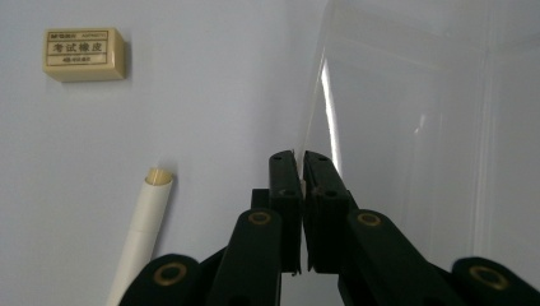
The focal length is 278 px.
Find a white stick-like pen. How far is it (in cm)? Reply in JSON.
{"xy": [144, 230], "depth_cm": 12.3}
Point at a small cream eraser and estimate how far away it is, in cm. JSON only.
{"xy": [82, 54], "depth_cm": 13.1}
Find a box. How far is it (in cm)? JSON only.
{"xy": [434, 127], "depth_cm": 13.2}
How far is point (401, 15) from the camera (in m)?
0.162
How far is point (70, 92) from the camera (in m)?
0.140
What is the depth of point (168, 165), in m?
0.138
